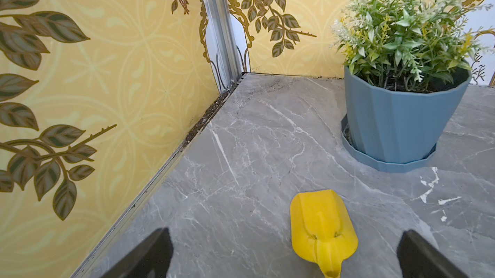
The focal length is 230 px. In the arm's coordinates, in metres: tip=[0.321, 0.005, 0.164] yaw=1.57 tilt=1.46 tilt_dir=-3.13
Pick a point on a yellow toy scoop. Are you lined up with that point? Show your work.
Yellow toy scoop: at (323, 233)
Going straight down, the gripper lands: below the picture
Offset right in the picture: about 0.031 m
Offset up in the picture: about 0.077 m
Picture right, in the arm's axes = (cos(yaw), sin(yaw)) = (cos(1.57), sin(1.57)) = (0.001, 1.000)
Picture up, in the arm's axes = (-sin(yaw), cos(yaw)) = (-1.000, 0.001)
Move = offset right * picture right + offset up * picture up = 0.031 * (0.001, 1.000) + 0.077 * (-1.000, 0.001) = (-0.077, 0.031) m
New position = tip + move = (0.321, 0.005) + (-0.077, 0.031) = (0.244, 0.036) m
Length of the move = sqrt((-0.077)^2 + 0.031^2) = 0.083 m
Lined up (within 0.02 m)? 0.083 >= 0.02, so no
